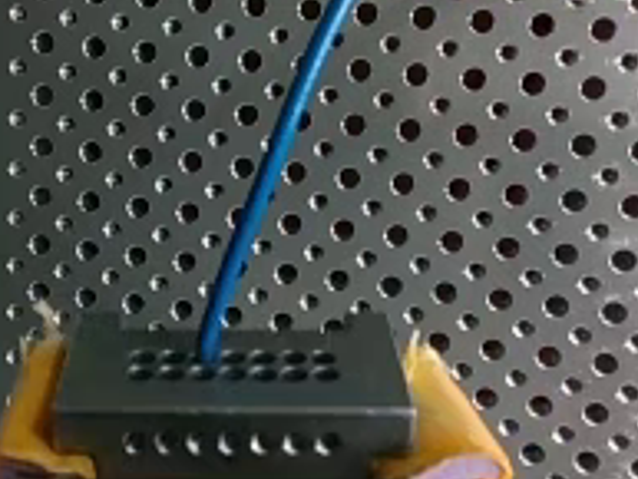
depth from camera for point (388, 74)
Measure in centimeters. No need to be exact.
Around 36 cm.
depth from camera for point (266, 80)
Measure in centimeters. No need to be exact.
Around 37 cm.
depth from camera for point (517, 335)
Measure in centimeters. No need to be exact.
Around 38 cm.
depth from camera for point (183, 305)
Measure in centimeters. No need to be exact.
Around 40 cm.
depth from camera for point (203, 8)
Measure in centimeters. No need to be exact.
Around 37 cm.
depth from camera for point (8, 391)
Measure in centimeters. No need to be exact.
Around 41 cm.
